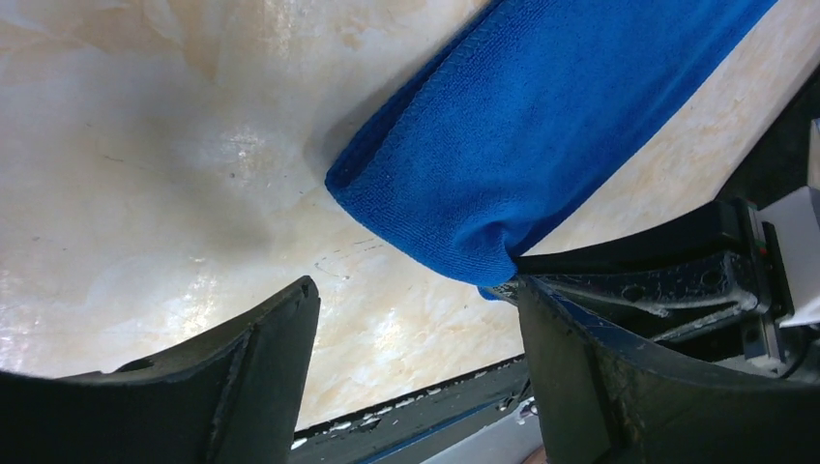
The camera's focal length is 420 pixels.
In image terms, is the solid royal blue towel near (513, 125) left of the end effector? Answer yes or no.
no

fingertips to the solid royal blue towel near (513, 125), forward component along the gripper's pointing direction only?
7.3 centimetres

